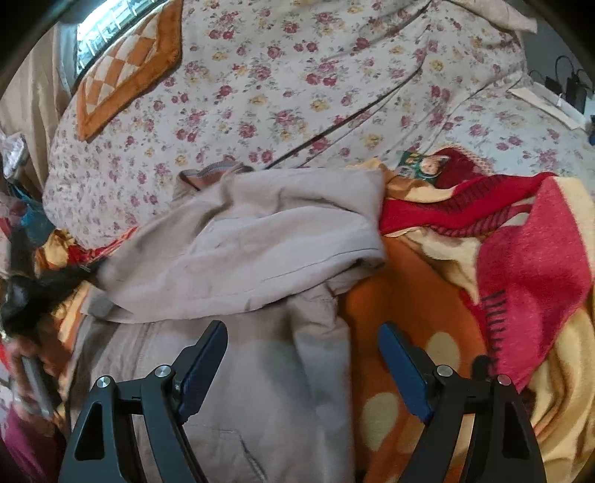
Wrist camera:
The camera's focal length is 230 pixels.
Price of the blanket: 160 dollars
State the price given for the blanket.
The blanket's price is 160 dollars.
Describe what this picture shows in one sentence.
A grey garment is being folded by a hand-held gripper on a surface covered with colourful blankets, with floral fabric behind it.
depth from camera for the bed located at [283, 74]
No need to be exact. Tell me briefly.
Roughly 28cm.
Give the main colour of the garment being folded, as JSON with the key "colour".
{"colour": "grey"}
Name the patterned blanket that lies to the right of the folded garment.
The orange one with pale dots
